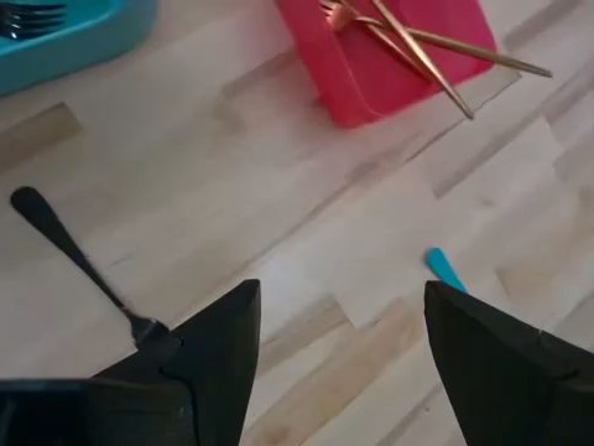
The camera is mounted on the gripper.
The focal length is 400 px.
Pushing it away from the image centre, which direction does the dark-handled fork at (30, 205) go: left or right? left
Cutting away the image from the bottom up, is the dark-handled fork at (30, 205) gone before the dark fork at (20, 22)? yes
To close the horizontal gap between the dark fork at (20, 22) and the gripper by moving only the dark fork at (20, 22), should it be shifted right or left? right
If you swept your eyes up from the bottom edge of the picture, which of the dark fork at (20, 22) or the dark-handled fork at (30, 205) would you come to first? the dark-handled fork
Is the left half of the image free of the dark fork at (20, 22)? no
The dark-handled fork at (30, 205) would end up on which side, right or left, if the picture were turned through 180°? right
